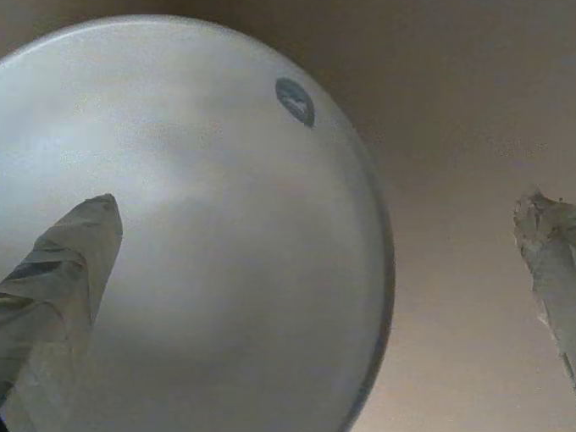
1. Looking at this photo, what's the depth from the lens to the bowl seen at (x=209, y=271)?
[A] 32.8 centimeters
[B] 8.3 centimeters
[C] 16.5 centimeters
C
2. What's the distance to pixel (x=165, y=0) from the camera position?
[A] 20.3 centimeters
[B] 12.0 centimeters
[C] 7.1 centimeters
A
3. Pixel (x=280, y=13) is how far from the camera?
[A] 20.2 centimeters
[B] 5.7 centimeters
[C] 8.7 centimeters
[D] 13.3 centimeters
A
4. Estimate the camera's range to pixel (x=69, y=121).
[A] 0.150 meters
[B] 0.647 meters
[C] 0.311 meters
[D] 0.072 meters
A
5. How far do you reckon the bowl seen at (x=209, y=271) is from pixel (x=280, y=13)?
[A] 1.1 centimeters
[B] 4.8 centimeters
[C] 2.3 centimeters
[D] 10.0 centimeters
D
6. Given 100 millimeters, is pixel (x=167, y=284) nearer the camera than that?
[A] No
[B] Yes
A
